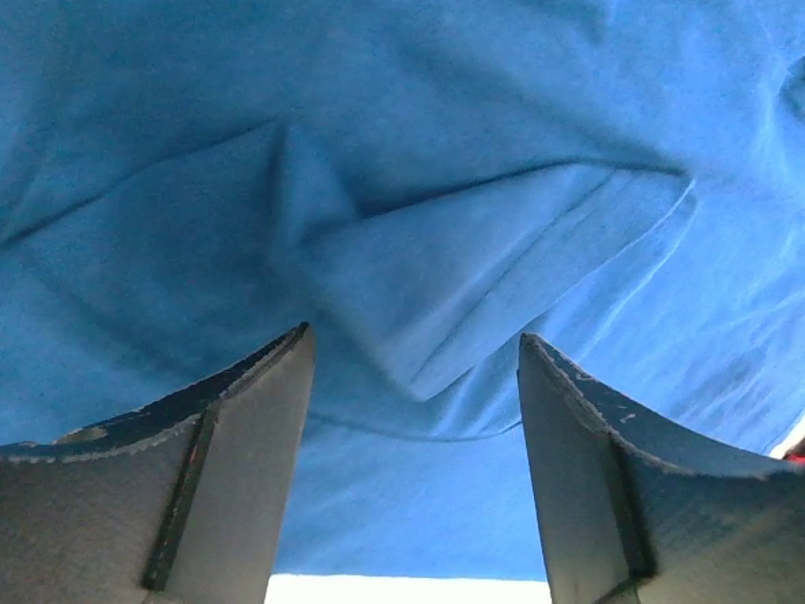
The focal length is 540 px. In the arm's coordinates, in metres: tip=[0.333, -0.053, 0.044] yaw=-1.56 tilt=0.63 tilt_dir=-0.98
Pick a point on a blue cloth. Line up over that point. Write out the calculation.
Blue cloth: pixel (430, 152)
Where the gripper would land: (368, 289)
Gap right in the image: about 0.021 m
Gap up in the image: about 0.043 m
Image right, in the arm's axes = (cos(yaw), sin(yaw)) = (cos(-1.56), sin(-1.56)) = (0.011, -1.000)
Image up, in the arm's axes = (-sin(yaw), cos(yaw)) = (1.000, 0.011)
Move = gap right * image right + gap up * image up = 0.021 * (0.011, -1.000) + 0.043 * (1.000, 0.011) = (0.043, -0.021) m
Goal = tip + move = (0.333, -0.053) + (0.043, -0.021) = (0.376, -0.074) m
Length of the move = sqrt(0.043^2 + (-0.021)^2) = 0.048 m
Lined up before the move (within 0.02 m)? 0.048 >= 0.02, so no
